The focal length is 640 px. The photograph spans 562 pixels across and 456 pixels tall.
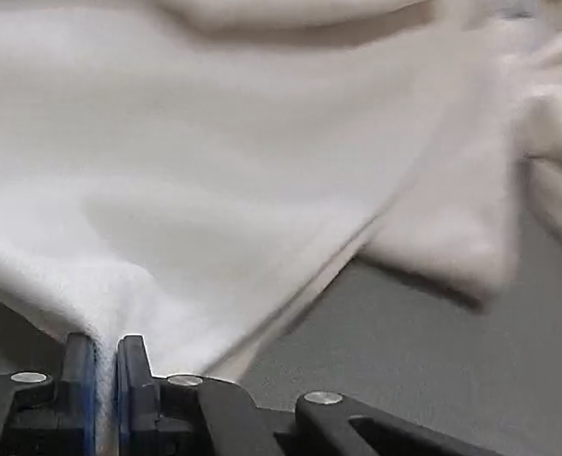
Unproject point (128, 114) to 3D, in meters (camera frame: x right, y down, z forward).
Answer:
(-0.066, -0.050, 0.269)

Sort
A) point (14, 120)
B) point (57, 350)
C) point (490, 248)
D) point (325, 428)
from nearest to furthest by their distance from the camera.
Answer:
point (325, 428) → point (57, 350) → point (14, 120) → point (490, 248)

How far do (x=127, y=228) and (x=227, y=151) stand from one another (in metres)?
0.07

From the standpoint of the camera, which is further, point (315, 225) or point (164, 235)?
point (315, 225)

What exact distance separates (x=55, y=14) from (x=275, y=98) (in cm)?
11.4

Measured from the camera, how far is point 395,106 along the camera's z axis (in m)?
0.34

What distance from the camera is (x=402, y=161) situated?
0.32 metres

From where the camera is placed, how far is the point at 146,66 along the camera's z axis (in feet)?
0.93

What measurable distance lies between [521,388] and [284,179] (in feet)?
0.51

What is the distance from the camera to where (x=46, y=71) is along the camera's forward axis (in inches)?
10.26

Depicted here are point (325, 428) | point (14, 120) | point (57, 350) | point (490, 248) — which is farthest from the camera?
point (490, 248)

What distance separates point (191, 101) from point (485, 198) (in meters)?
0.16

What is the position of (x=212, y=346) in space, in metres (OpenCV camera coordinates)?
(-0.022, 0.041, 0.216)

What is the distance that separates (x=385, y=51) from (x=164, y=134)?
152mm

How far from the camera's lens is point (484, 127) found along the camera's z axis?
1.201 feet

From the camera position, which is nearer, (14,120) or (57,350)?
(57,350)

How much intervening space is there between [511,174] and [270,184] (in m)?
0.17

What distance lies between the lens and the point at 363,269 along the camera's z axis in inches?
11.55

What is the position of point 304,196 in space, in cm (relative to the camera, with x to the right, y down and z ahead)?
(1.1, -1.4, 28.2)

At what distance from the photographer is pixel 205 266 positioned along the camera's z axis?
0.23 meters

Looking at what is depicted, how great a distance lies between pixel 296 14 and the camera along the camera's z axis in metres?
0.32

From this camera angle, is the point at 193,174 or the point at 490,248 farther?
the point at 490,248

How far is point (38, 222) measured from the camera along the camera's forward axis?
0.702 ft
